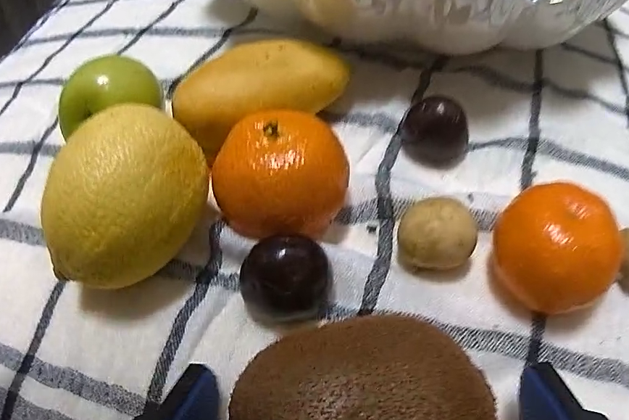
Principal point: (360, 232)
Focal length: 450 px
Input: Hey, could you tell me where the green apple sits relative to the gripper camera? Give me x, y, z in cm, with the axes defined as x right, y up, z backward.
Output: (-9.9, 5.8, -14.3)
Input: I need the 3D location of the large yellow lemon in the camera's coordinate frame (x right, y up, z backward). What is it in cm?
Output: (-7.0, 1.4, -11.4)
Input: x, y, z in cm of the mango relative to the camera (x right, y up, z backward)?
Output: (-4.1, 6.2, -16.0)
